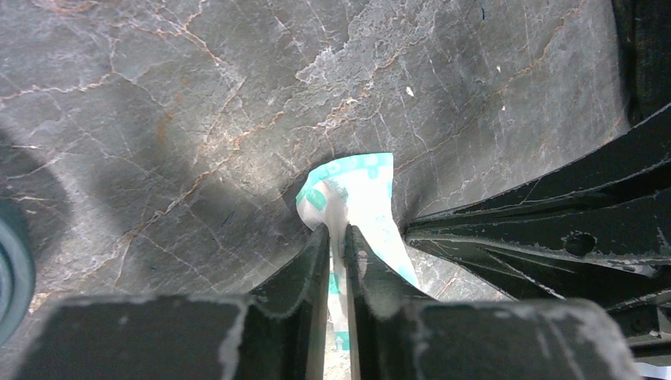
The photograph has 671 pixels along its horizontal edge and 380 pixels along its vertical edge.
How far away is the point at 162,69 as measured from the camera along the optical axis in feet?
0.35

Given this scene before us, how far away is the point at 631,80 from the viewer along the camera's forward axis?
29.5cm

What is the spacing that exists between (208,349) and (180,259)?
0.332 ft

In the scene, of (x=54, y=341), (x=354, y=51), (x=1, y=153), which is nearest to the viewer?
(x=54, y=341)

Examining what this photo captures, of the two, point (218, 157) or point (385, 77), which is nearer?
point (218, 157)

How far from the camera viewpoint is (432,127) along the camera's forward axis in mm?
178

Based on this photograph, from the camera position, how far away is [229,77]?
120 millimetres

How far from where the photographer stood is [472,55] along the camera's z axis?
18.6 cm

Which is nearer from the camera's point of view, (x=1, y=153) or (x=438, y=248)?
(x=1, y=153)

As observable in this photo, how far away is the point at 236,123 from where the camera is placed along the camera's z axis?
0.12 metres

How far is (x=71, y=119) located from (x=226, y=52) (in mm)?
51

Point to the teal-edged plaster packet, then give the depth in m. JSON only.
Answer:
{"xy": [360, 178], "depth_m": 0.154}

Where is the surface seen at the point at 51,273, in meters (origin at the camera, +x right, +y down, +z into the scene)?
(-0.087, 0.025, 0.102)

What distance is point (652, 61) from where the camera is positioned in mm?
263

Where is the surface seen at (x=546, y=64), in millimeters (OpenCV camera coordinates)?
(137, -85, 227)

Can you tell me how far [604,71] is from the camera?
0.894ft

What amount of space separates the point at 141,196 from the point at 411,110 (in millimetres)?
123

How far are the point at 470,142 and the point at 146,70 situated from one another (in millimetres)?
164
